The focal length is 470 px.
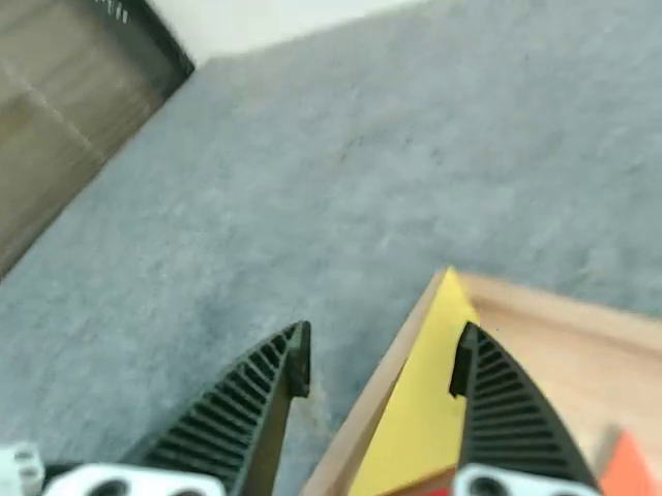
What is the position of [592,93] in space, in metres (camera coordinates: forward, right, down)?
(0.240, 0.127, -0.079)

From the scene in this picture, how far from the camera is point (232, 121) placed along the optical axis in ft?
1.603

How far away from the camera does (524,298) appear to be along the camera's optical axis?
0.176 m

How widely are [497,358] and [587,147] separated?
0.154 m

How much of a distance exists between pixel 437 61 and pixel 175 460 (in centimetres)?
33.4

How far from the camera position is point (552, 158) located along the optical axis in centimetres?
22.5

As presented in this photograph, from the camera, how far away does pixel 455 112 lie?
29.1 centimetres

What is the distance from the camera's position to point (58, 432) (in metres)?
0.288

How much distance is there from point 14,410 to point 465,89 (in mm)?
382

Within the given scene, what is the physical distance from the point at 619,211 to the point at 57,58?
662mm

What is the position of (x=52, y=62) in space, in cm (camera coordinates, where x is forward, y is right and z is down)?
(58.9, -36.7, -23.5)

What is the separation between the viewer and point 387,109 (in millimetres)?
337

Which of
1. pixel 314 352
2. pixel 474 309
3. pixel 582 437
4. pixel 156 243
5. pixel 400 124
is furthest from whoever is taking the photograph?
pixel 156 243

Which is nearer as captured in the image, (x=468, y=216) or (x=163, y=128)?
(x=468, y=216)

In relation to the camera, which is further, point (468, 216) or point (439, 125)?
point (439, 125)

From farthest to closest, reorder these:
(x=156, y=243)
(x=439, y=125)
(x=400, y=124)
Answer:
1. (x=156, y=243)
2. (x=400, y=124)
3. (x=439, y=125)

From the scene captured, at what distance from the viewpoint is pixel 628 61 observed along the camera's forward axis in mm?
242

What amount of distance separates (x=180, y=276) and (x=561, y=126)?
26.0 centimetres

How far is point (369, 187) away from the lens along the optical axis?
0.939 ft

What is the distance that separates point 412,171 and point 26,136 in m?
0.538

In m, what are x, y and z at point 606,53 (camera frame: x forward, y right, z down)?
(0.255, 0.144, -0.107)

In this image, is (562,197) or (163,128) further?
(163,128)

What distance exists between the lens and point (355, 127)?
0.345 metres
